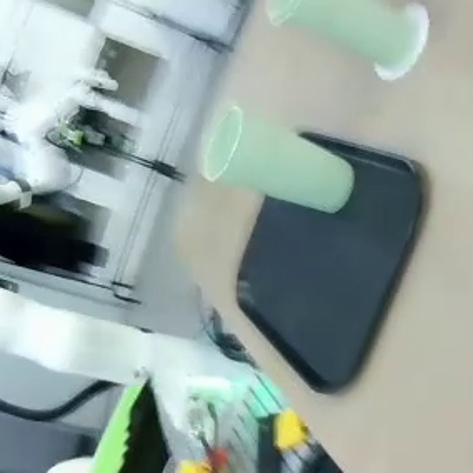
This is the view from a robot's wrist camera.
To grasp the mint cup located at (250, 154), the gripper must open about 73 millimetres.
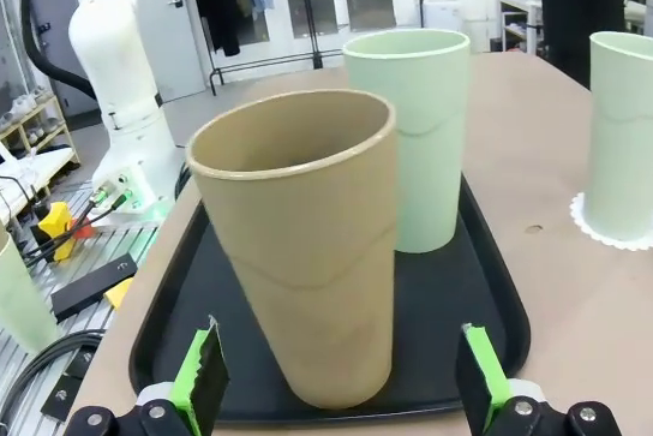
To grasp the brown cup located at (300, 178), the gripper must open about 71 millimetres.
